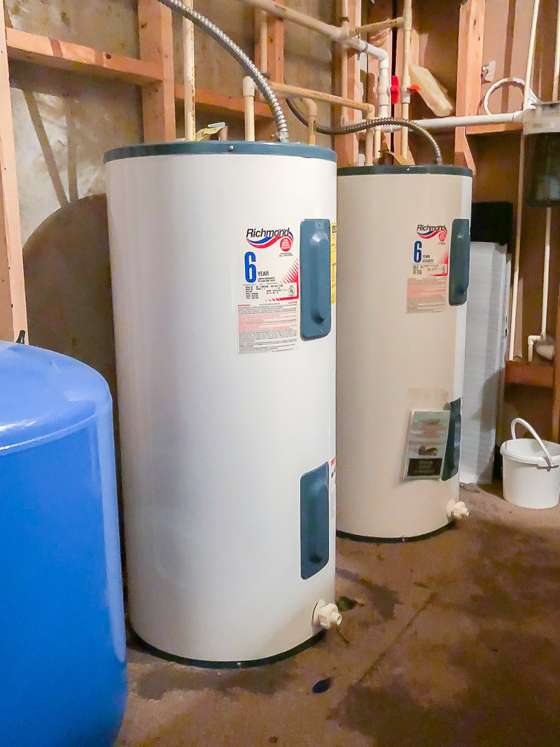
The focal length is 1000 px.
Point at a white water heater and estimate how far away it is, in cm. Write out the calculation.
Pixel: (225, 395)
Endpoints: (217, 141), (232, 664)
Size in pixels = sqrt((232 - 217)^2 + (664 - 141)^2) = 523 px
True size ≈ 141.5 cm
Depth = focal length * true size / size in pixels = 1000 * 141.5 / 523 = 270.6 cm
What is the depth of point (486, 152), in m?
4.15
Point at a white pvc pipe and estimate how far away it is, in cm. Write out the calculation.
Pixel: (469, 120)
Endpoints: (416, 124), (522, 115)
Size in pixels = sqrt((522 - 416)^2 + (124 - 115)^2) = 106 px
True size ≈ 41.1 cm
Depth = focal length * true size / size in pixels = 1000 * 41.1 / 106 = 387.7 cm
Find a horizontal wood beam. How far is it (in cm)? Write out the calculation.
Pixel: (113, 68)
Endpoints: (6, 37), (270, 113)
Size in pixels = sqrt((270 - 6)^2 + (113 - 37)^2) = 275 px
True size ≈ 79.9 cm
Depth = focal length * true size / size in pixels = 1000 * 79.9 / 275 = 290.5 cm
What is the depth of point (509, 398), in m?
4.24
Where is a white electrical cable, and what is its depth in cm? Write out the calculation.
Pixel: (508, 82)
Endpoints: (484, 94), (532, 88)
Size in pixels = sqrt((532 - 484)^2 + (94 - 88)^2) = 48 px
True size ≈ 18.8 cm
Depth = focal length * true size / size in pixels = 1000 * 18.8 / 48 = 391.7 cm
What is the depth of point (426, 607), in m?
3.11
